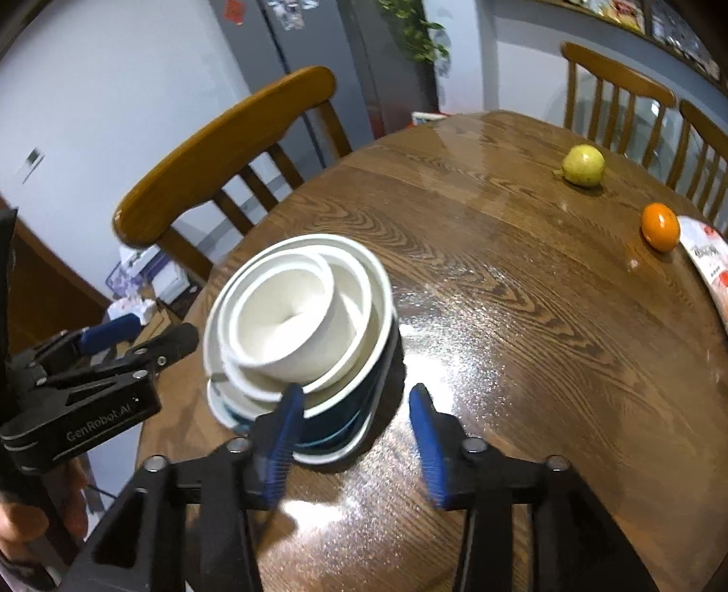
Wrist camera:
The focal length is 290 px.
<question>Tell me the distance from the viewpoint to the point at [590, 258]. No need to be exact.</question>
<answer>24 cm</answer>
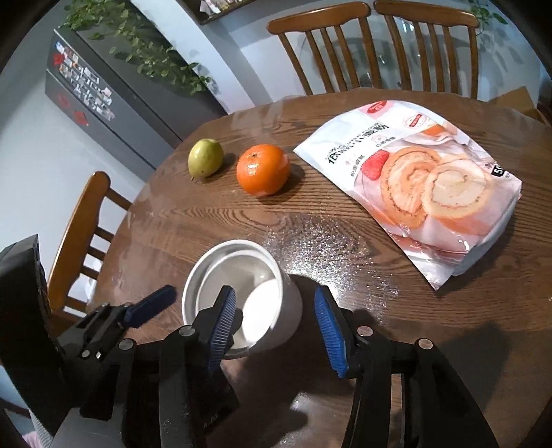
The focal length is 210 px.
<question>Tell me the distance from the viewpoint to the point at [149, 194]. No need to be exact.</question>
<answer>43 cm</answer>
